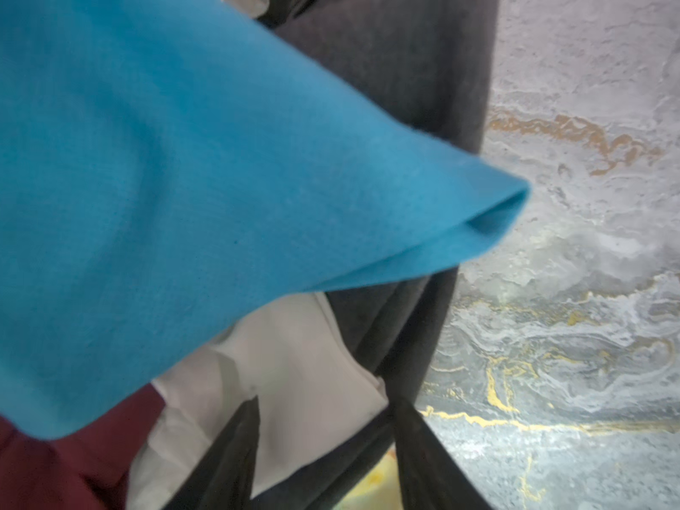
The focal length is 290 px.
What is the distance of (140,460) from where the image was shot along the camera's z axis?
0.09m

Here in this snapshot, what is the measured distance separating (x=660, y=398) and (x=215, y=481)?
0.18 meters

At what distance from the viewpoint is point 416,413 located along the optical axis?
0.09 meters

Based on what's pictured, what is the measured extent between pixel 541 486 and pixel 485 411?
0.04m

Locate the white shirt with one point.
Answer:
(293, 349)

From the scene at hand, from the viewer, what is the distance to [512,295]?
141 mm

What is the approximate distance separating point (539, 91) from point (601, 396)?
0.13m

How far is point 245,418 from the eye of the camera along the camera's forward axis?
0.08 metres

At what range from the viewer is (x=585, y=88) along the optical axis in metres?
0.13

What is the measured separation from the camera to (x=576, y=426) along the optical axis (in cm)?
14.0

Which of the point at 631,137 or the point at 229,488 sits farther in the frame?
the point at 631,137

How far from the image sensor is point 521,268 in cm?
14.0

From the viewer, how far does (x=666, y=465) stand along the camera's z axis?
0.445 feet

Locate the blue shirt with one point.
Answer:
(141, 199)

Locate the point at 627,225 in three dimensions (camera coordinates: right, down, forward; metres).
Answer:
(0.127, -0.012, 0.133)

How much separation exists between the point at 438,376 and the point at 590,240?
9.1 cm

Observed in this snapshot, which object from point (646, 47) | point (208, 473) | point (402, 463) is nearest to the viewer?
point (208, 473)

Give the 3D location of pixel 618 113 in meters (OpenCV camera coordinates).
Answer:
(0.123, -0.059, 0.132)

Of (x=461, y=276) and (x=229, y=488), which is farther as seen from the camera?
(x=461, y=276)
